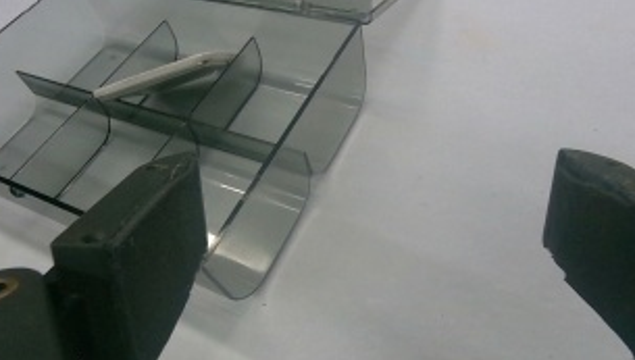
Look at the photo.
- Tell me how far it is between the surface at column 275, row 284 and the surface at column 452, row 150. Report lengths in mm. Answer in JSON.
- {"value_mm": 96}
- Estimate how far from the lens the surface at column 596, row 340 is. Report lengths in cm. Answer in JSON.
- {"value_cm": 14.7}
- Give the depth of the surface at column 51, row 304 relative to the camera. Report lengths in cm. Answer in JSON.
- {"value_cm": 6.5}
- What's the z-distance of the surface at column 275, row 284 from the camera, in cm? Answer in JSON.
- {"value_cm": 18.1}
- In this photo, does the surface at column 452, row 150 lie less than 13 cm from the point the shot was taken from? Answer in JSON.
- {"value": false}
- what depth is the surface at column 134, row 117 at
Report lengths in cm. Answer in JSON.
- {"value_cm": 22.7}
